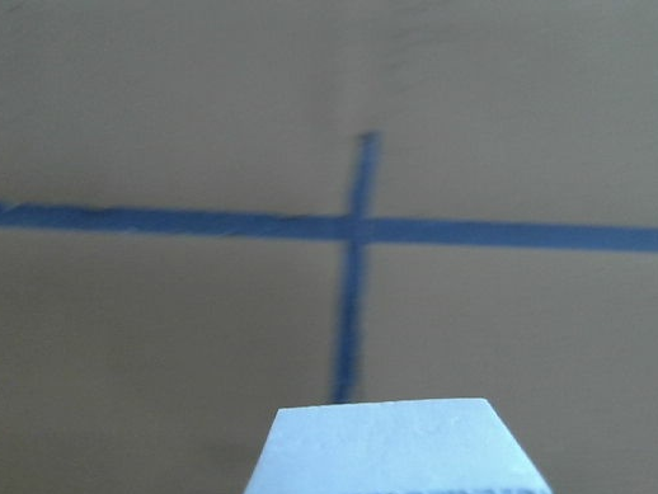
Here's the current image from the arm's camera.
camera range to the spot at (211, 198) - 24.7 cm
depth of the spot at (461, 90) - 24.9 cm
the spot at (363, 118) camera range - 24.8 cm
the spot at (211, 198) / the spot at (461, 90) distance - 11.5 cm
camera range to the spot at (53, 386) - 24.5 cm
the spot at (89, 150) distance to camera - 24.8 cm
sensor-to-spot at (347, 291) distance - 24.5 cm
